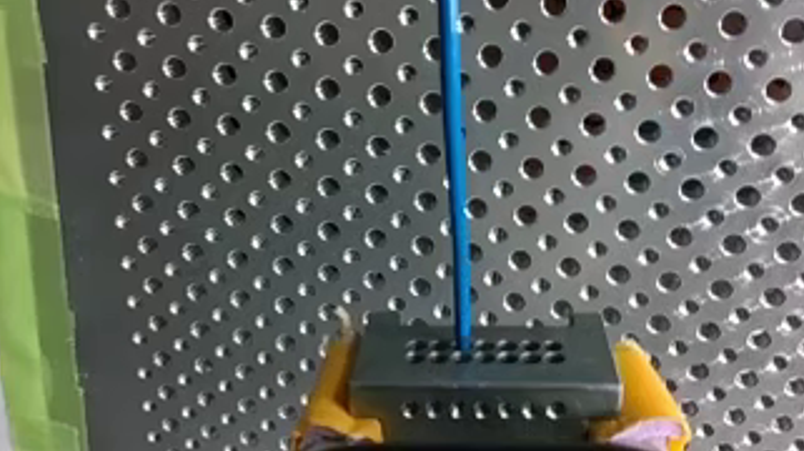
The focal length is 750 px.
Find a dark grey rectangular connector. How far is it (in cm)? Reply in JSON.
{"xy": [517, 392], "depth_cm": 11.3}
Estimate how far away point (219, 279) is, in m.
0.33
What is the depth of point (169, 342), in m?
0.35
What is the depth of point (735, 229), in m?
0.29
